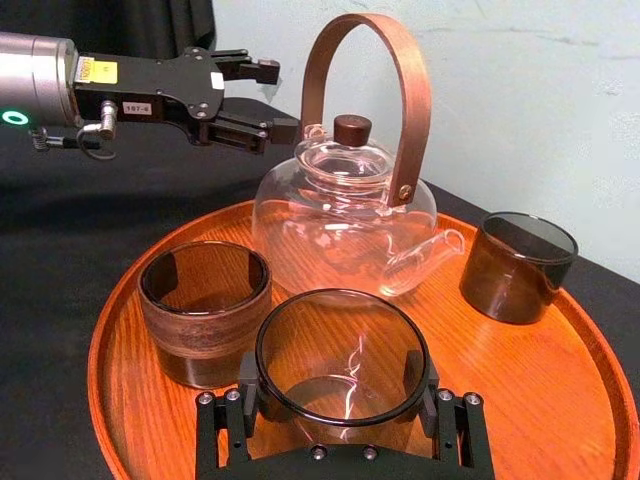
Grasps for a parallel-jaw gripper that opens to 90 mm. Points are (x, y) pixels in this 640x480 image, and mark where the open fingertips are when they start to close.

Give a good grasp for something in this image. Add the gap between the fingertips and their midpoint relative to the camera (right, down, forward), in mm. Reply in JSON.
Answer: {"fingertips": [[457, 247], [578, 289]], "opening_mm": 88, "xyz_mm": [145, 16, 296]}

